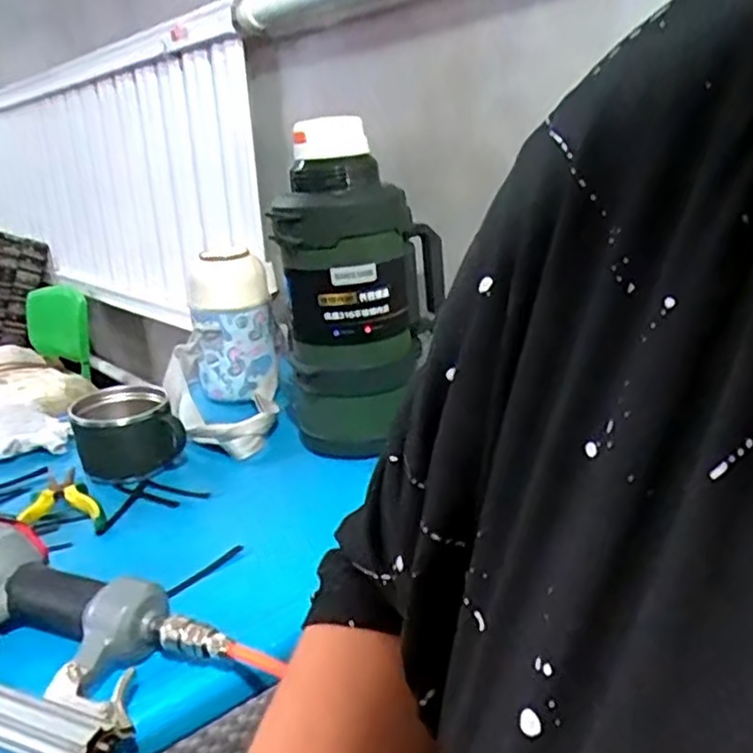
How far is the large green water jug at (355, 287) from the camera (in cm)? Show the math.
Endpoints: (329, 117), (375, 457)
Real size ≈ 39.1 cm
Size in pixels = √((375 − 329)² + (457 − 117)²) = 343 px
Focal length ≈ 690 px
Distance = focal length × real size ÷ size in pixels = 690 × 39.1 ÷ 343 = 78.7 cm
